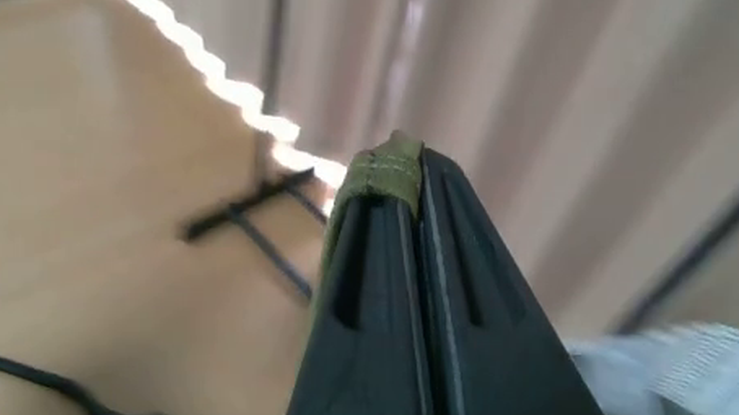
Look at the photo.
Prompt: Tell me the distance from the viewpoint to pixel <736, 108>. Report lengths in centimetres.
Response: 63.0

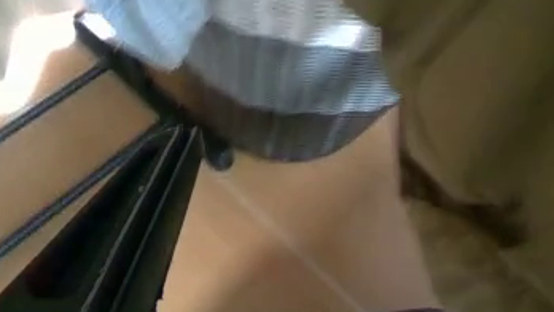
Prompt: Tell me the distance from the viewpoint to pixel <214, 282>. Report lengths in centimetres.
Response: 80.6

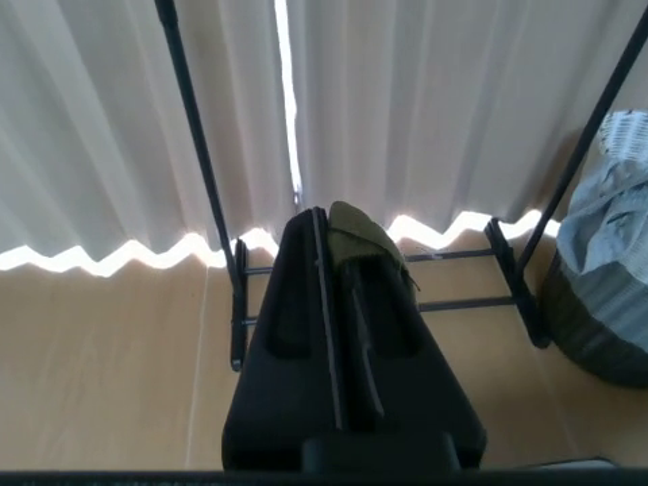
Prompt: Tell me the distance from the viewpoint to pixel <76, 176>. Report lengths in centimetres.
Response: 108.1

